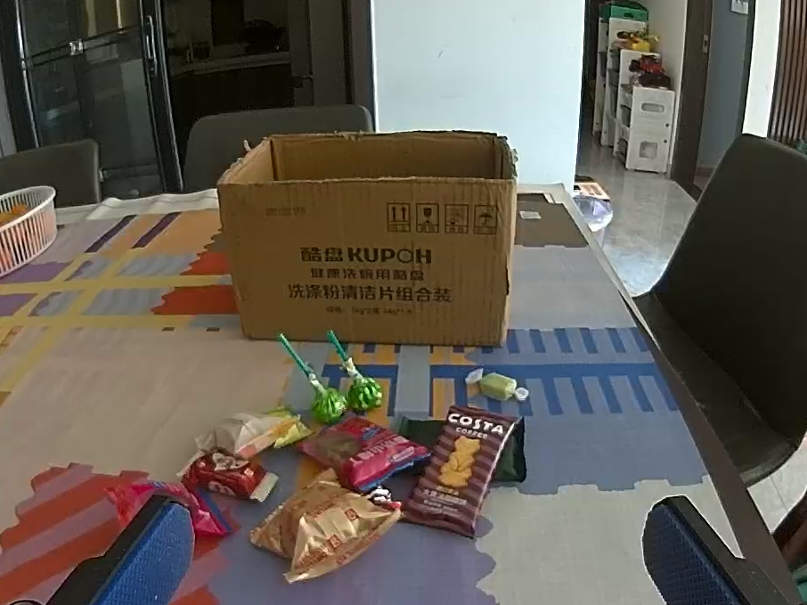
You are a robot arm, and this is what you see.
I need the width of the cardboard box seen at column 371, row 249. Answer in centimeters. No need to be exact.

23 cm.

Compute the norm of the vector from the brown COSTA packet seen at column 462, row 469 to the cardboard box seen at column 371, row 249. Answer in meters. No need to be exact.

0.18 m.

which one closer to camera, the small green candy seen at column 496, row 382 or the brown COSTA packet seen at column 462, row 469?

The brown COSTA packet.

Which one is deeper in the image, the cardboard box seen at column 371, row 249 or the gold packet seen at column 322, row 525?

The cardboard box.

